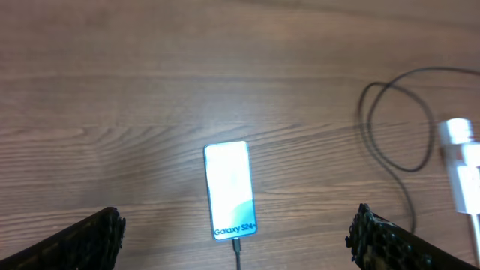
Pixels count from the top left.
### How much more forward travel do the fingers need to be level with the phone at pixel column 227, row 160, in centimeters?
Around 28.5 cm.

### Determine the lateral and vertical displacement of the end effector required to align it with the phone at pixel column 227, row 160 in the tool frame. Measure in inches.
0.9 in to the left / 5.9 in down.

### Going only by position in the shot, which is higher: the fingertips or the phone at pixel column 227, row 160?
The phone at pixel column 227, row 160.

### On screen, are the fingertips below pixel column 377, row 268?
No.

